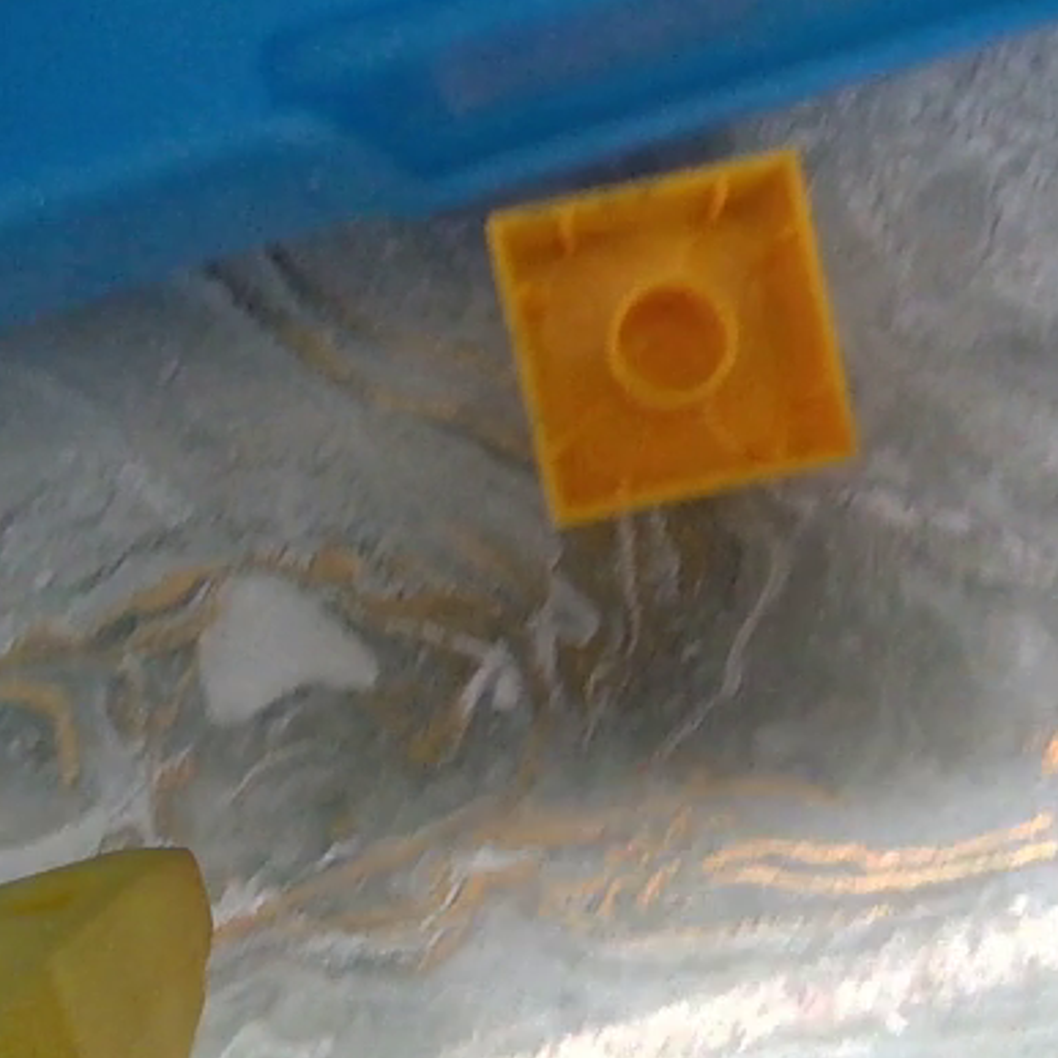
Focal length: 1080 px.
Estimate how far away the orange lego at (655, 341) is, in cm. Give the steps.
Physical size ≈ 3.1 cm
Edges: (520, 371), (827, 304)
Apparent size = √((827 − 520)² + (371 − 304)²) = 314 px
Distance from the camera = focal length × physical size / apparent size = 1080 × 3.1 / 314 = 10.7 cm
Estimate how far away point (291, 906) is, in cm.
13.4
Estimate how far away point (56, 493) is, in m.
0.13
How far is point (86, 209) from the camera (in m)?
0.08
